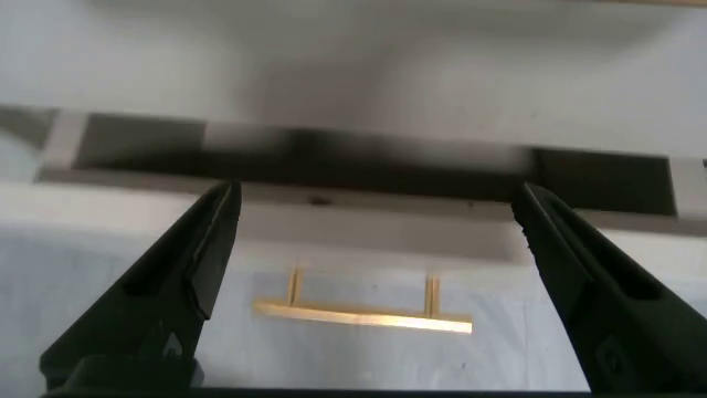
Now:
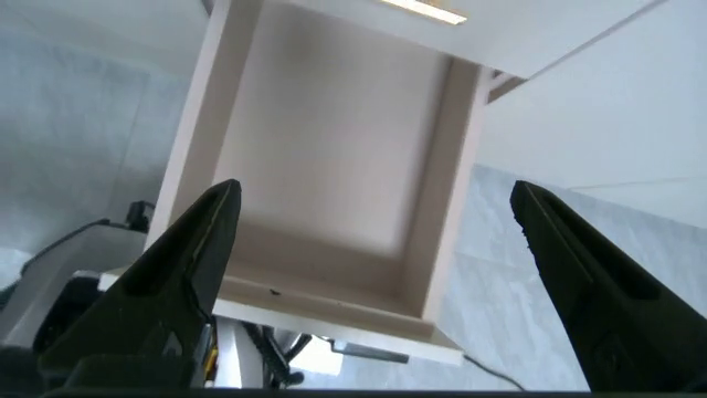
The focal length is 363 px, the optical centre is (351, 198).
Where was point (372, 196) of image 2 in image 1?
out of view
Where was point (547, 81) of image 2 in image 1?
out of view
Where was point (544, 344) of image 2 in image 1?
out of view
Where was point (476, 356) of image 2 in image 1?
out of view
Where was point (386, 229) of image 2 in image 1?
out of view
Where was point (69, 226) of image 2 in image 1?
out of view
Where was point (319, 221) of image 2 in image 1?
out of view
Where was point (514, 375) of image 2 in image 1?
out of view
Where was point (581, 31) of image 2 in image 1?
out of view
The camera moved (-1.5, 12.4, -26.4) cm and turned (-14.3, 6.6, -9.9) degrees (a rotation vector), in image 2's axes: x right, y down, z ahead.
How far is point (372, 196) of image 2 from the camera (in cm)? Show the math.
In image 1: out of view, so can't triangulate
Depth by eye ≈ 59.6 cm
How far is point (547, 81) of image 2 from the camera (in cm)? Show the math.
In image 1: out of view, so can't triangulate
Depth by eye ≈ 37.8 cm
